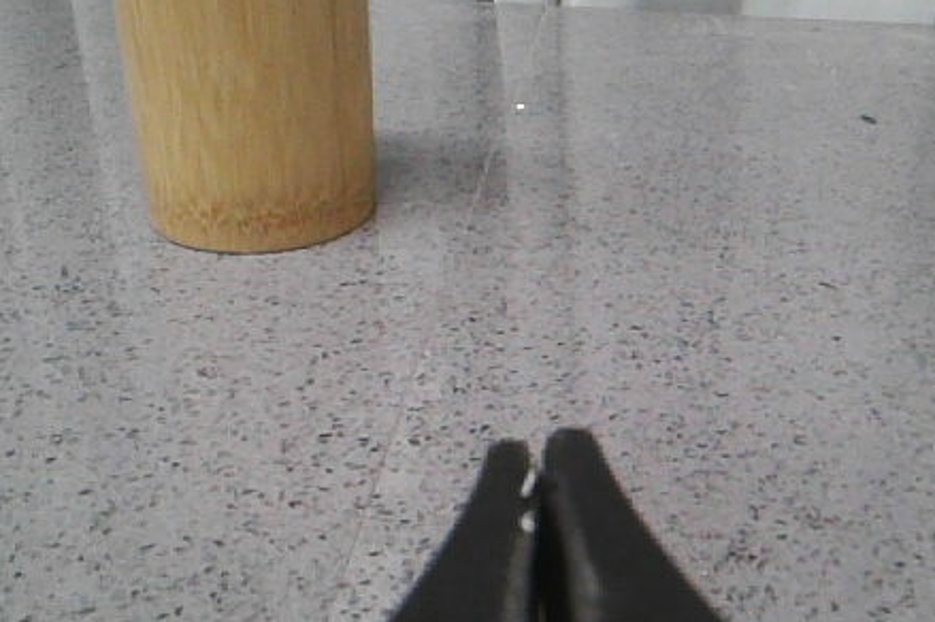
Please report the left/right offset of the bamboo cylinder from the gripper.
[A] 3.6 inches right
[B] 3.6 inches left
B
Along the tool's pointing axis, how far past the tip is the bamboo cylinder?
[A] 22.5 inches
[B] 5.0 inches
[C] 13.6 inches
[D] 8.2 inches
D
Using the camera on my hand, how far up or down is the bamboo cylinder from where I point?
0.7 inches up.
